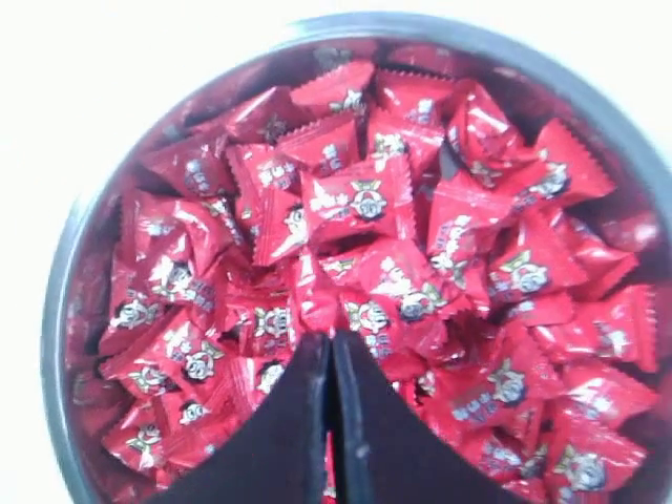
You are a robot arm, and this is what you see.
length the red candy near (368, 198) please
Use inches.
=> 1.5 inches
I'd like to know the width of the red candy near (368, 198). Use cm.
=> 2.5 centimeters
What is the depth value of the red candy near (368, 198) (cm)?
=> 18.2 centimeters
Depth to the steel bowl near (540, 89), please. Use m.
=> 0.168 meters
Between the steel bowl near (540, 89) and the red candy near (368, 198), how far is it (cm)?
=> 6.6 centimeters
